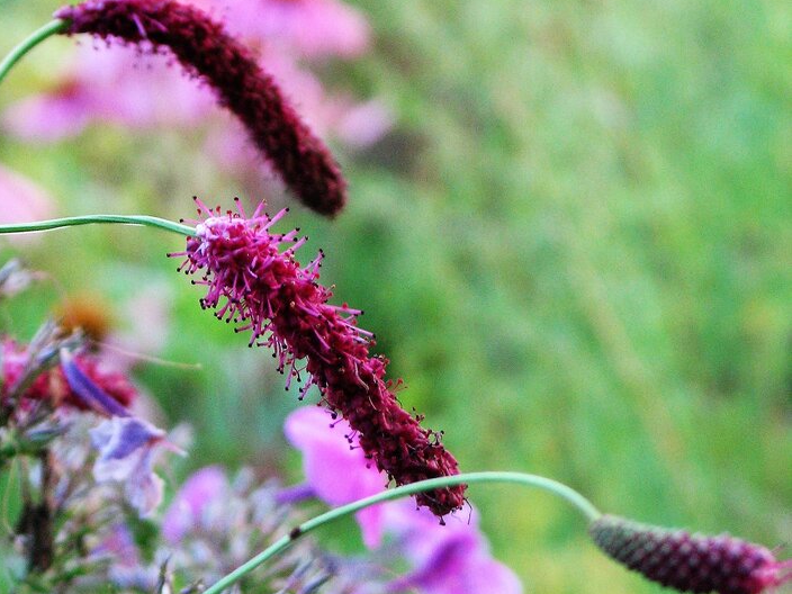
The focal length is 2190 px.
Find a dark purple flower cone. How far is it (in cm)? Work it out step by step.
Location: (315, 341)
Edges: (199, 204), (459, 506)
Apparent size = √((459 - 199)² + (506 - 204)²) = 399 px
True size ≈ 7.0 cm
Distance = focal length × true size / apparent size = 2190 × 7.0 / 399 = 38.4 cm
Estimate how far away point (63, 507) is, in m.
0.462
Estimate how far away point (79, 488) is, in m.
0.469
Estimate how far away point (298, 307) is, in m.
0.385
